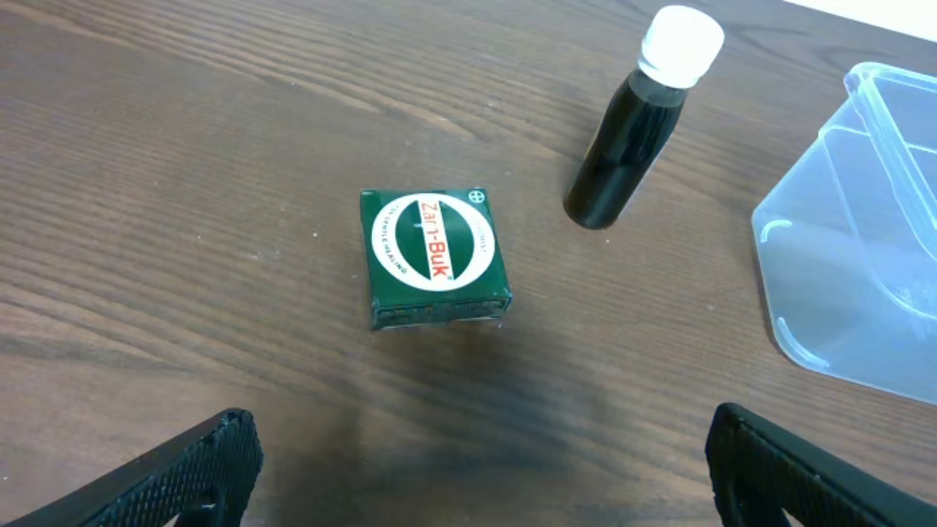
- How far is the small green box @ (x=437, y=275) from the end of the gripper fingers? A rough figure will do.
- 5 in
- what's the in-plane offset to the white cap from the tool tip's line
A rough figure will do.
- Right 3 in and up 3 in
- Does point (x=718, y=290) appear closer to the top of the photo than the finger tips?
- Yes
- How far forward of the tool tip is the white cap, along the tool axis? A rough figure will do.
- 6 in
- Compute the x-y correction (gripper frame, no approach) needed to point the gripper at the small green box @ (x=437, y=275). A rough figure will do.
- Left 1 in and down 1 in
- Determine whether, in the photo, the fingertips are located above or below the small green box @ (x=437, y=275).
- Below
